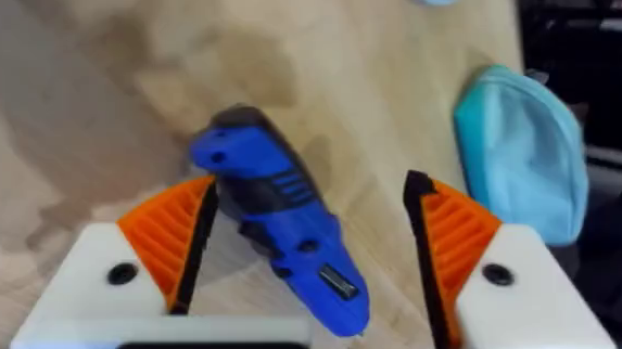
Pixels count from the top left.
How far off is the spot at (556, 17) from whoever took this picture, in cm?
200.2cm.

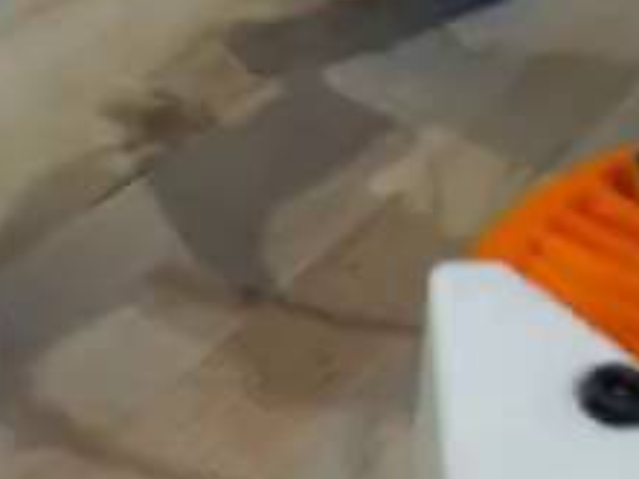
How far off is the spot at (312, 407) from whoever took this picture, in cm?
36.2cm.

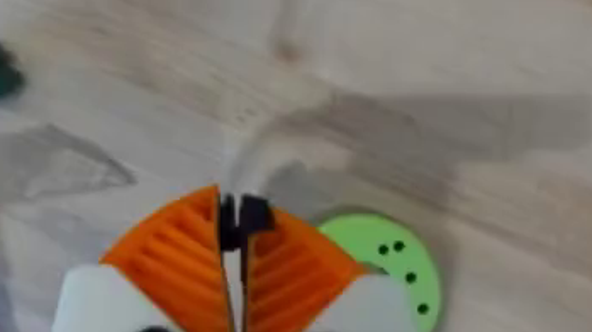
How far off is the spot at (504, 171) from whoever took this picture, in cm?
37.4cm.

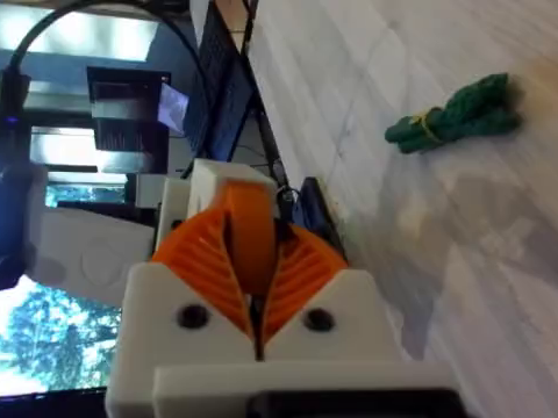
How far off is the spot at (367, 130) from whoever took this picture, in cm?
40.4cm.

